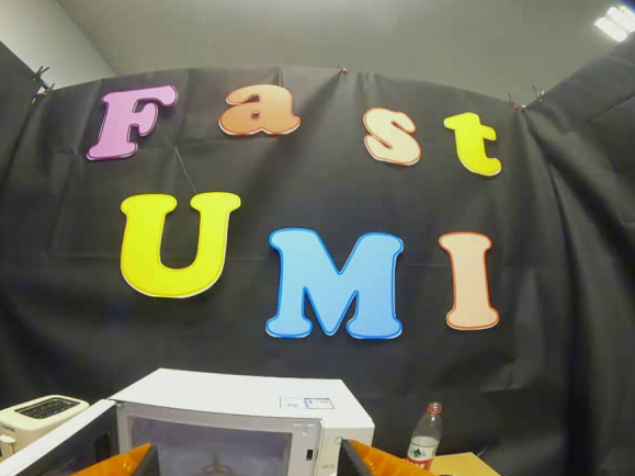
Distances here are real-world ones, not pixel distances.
Q1. need distance the point at (x=415, y=167) to the point at (x=476, y=224)
A rough figure will do.
A1. ~26 cm.

Q2. How much farther from the viewer is the point at (x=349, y=114) than the point at (x=350, y=330)? A rough figure will do.
A2. ~21 cm.

Q3. From the camera, how far is the point at (x=415, y=167)? A rough figure will do.
A3. ~101 cm.

Q4. Find the distance between the point at (x=343, y=422) and the camera. A rough figure will do.
A4. ~43 cm.

Q5. how far apart the point at (x=259, y=287) and the point at (x=350, y=330)
A rough figure will do.
A5. ~26 cm.

Q6. Tell me how far into the scene the point at (x=316, y=255) sits, measured from the camera. A rough figure will do.
A6. ~88 cm.

Q7. Is the point at (x=476, y=224) at a shallower depth than the point at (x=259, y=287)? (Y/N)
A7. N.

Q8. What's the spatial distance between the point at (x=349, y=114) and the point at (x=343, y=422)? A rough figure will do.
A8. ~96 cm.

